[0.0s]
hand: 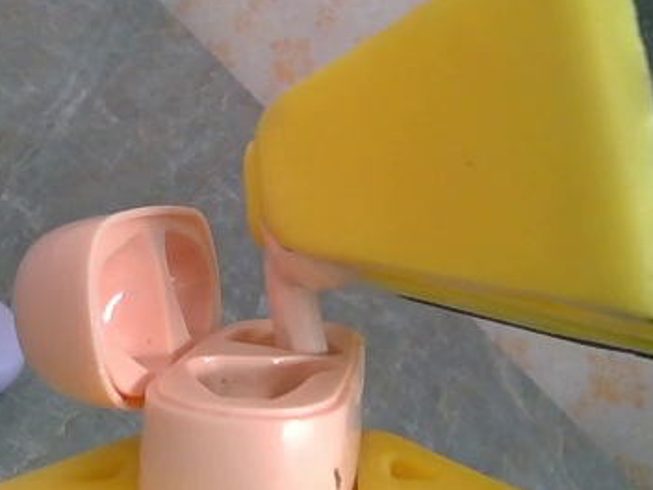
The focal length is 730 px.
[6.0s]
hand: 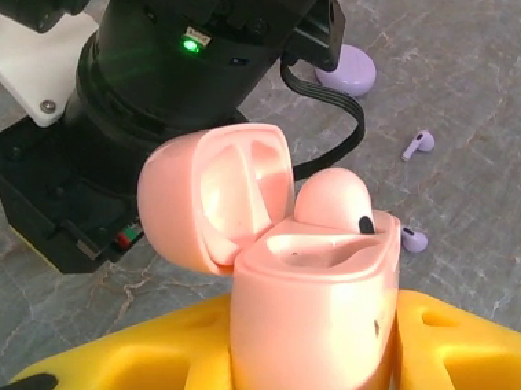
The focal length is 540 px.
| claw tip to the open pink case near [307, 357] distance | 30 millimeters |
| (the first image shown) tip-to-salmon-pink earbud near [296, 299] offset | right: 5 millimeters, then up: 23 millimeters, then forward: 5 millimeters |
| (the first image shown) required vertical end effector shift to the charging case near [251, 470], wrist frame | up: 22 millimeters |
